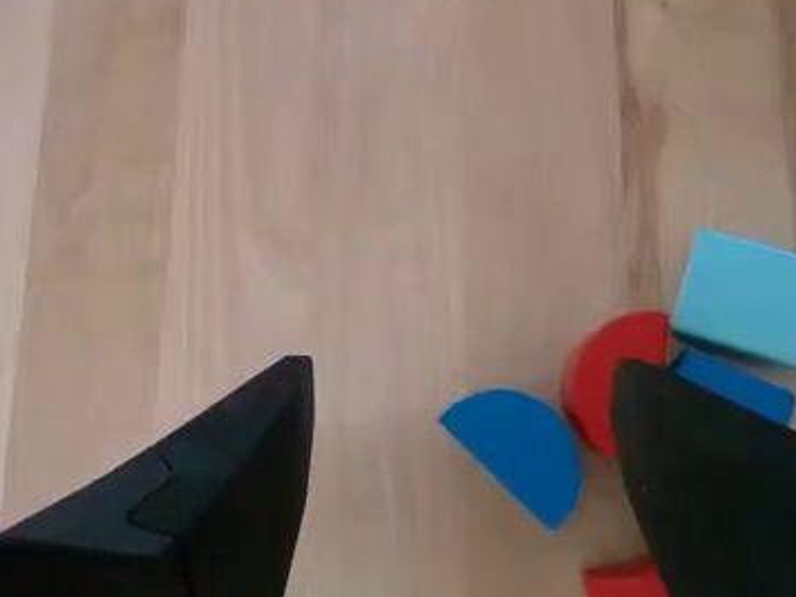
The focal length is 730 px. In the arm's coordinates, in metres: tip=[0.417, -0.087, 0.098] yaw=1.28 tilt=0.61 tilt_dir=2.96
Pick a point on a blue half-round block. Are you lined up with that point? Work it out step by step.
Blue half-round block: at (515, 452)
Spot straight below the gripper: (459, 426)
Offset right in the image ≈ 0.013 m
Offset up in the image ≈ -0.006 m
Image right, in the arm's axes = (cos(yaw), sin(yaw)) = (cos(1.28), sin(1.28)) = (0.287, 0.958)
Image up, in the arm's axes = (-sin(yaw), cos(yaw)) = (-0.958, 0.287)
Move = offset right × image right + offset up × image up = 0.013 × (0.287, 0.958) + (-0.006) × (-0.958, 0.287) = (0.009, 0.011) m
Target = tip + move = (0.417, -0.087) + (0.009, 0.011) = (0.426, -0.076) m
Length of the move = √(0.009² + 0.011²) = 0.014 m
Lined up (within 0.02 m)? 0.014 < 0.02, so yes
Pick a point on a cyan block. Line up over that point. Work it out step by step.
Cyan block: at (752, 298)
Spot straight below the gripper: (459, 426)
Offset right in the image ≈ 0.076 m
Offset up in the image ≈ 0.032 m
Image right, in the arm's axes = (cos(yaw), sin(yaw)) = (cos(1.28), sin(1.28)) = (0.287, 0.958)
Image up, in the arm's axes = (-sin(yaw), cos(yaw)) = (-0.958, 0.287)
Move = offset right × image right + offset up × image up = 0.076 × (0.287, 0.958) + 0.032 × (-0.958, 0.287) = (-0.009, 0.082) m
Target = tip + move = (0.417, -0.087) + (-0.009, 0.082) = (0.408, -0.005) m
Length of the move = √((-0.009)² + 0.082²) = 0.082 m
Lined up before the move (within 0.02 m)? 0.082 ≥ 0.02, so no
